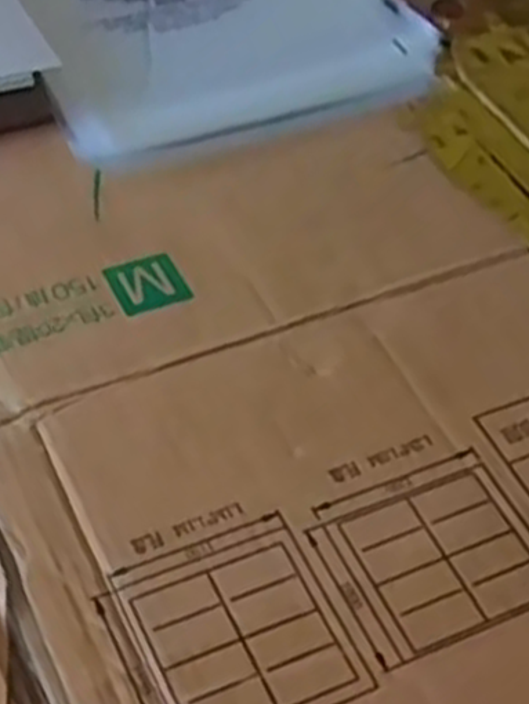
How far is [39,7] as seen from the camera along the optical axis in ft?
2.053

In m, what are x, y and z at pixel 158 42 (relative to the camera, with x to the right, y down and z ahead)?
(-0.061, -0.176, 0.623)

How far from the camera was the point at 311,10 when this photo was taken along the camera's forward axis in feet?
2.151

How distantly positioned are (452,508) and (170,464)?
0.116 m

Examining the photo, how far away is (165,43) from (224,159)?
0.328 ft

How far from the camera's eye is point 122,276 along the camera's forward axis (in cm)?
49.9

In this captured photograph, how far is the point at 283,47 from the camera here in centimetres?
63.1

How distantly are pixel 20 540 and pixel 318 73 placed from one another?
1.106ft

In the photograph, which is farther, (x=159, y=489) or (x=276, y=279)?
(x=276, y=279)

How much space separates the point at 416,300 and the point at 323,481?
113 millimetres

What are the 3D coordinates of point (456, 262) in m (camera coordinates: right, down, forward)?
(0.091, -0.042, 0.521)

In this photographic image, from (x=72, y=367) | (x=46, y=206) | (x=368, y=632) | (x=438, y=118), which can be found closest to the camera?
(x=368, y=632)

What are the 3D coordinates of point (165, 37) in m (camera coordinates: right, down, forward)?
(-0.057, -0.178, 0.624)

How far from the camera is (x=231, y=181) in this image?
0.551 m

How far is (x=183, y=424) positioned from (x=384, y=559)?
10.0 cm

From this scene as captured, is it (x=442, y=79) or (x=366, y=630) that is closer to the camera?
(x=366, y=630)

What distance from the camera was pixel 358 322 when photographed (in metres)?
0.492

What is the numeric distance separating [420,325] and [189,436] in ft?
0.409

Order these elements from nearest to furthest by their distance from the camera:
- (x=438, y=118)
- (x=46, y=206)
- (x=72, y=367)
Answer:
(x=72, y=367) < (x=46, y=206) < (x=438, y=118)

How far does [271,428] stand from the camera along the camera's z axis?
0.449 m

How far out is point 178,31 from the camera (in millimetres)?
630

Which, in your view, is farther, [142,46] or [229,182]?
[142,46]

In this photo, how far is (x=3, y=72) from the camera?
550mm
